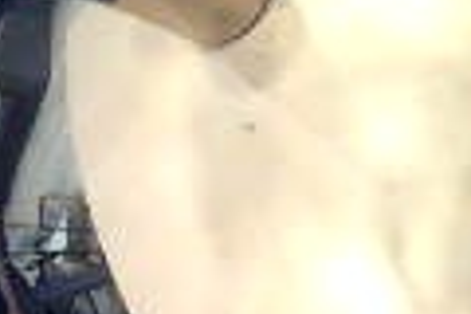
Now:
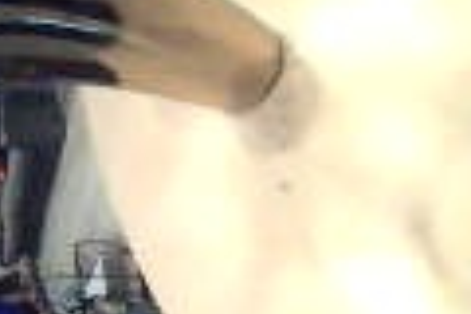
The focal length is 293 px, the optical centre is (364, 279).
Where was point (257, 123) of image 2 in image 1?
[239, 66]
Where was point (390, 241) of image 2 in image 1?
[364, 205]
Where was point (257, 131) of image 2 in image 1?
[238, 74]
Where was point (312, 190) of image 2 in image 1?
[286, 141]
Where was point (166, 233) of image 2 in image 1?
[127, 178]
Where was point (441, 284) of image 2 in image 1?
[414, 258]
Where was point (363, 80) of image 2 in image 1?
[359, 33]
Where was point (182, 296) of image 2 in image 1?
[135, 249]
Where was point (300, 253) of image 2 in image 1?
[265, 209]
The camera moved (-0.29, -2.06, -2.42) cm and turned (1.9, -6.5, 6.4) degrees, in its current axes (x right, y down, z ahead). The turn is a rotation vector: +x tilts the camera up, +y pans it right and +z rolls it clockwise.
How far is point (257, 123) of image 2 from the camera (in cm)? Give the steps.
Match in image 1: (239, 66)
Lens distortion: too large to triangulate
Depth ≈ 27.4 cm
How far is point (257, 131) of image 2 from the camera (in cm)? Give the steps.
Match in image 1: (238, 74)
Lens distortion: too large to triangulate
Depth ≈ 27.6 cm
